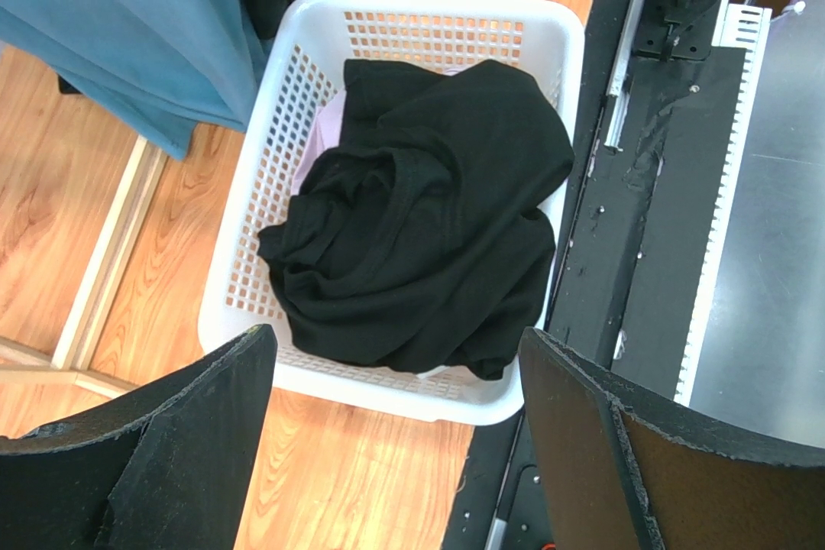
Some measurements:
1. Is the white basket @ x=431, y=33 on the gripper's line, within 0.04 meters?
nope
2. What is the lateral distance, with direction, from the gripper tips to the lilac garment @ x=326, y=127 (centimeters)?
7.2 centimeters left, roughly.
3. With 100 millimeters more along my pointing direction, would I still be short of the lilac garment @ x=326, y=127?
yep
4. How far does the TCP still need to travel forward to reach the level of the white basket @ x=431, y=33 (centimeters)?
38.5 centimeters along the approach axis.
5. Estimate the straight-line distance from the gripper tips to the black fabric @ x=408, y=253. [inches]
I'd put it at 7.6 inches.
